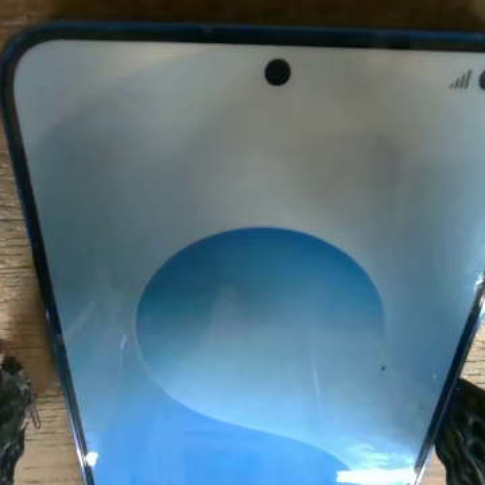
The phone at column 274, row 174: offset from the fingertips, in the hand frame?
You'd move 6 mm to the right, 53 mm up and 10 mm back.
